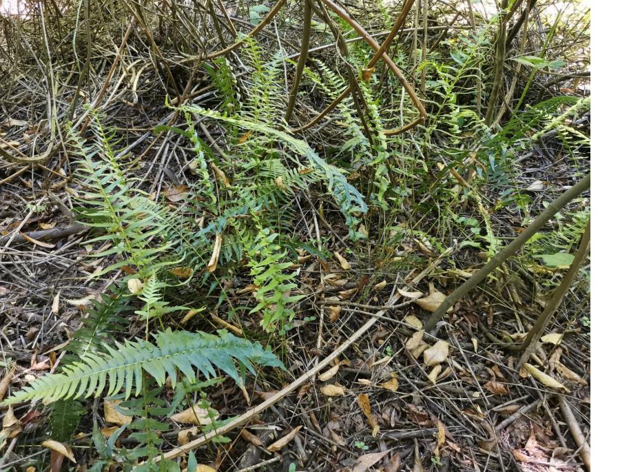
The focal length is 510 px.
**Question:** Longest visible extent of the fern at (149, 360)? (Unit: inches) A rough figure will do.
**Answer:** around 17 in

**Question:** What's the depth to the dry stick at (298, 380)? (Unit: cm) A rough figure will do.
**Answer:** around 106 cm

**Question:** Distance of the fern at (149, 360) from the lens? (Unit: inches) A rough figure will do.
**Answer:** around 32 in

